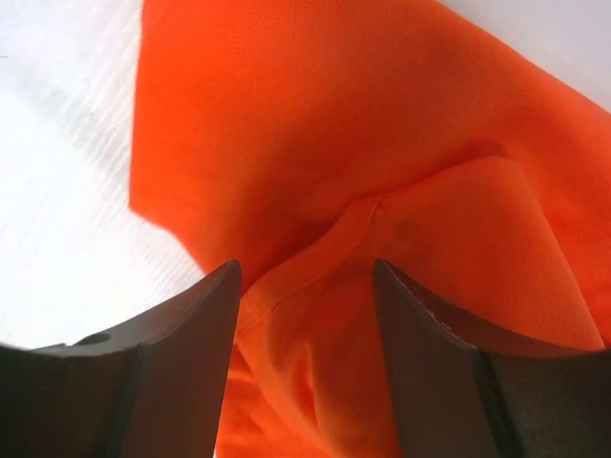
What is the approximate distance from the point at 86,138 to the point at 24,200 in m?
0.050

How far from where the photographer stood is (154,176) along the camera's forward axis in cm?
15.4

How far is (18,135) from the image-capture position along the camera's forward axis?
0.176 metres

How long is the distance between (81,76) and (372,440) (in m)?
0.198

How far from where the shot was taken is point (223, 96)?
13.8cm

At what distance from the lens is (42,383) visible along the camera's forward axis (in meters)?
0.045

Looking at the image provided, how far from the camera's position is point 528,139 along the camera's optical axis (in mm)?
143

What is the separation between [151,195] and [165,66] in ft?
0.170

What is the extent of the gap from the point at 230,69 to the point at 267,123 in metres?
0.023

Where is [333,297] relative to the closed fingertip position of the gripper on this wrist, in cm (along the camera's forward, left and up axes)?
(0.5, -1.3, -0.9)

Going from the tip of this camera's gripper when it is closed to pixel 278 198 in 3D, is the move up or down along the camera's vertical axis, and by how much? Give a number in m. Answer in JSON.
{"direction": "up", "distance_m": 0.032}

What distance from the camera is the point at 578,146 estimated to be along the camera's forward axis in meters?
0.141

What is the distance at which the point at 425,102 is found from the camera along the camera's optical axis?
13.8 cm

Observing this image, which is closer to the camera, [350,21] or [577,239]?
[350,21]

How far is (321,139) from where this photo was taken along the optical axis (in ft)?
0.469

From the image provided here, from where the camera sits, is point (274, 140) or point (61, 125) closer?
point (274, 140)

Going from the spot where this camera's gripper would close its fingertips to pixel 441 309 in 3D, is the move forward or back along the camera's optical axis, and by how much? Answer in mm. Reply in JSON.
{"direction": "back", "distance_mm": 53}

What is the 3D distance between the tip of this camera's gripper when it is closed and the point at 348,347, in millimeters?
34

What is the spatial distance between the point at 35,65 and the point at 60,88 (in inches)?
0.52

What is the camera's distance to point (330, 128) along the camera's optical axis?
0.463 ft

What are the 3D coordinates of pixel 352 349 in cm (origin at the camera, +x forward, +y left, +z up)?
(15.1, -1.9, -4.7)

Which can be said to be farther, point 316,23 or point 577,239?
point 577,239

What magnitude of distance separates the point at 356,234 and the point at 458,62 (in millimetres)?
73

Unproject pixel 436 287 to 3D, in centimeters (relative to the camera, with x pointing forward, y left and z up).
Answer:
(14.4, -5.0, -2.1)

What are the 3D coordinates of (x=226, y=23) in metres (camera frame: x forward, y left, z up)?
(0.130, 0.028, 0.074)
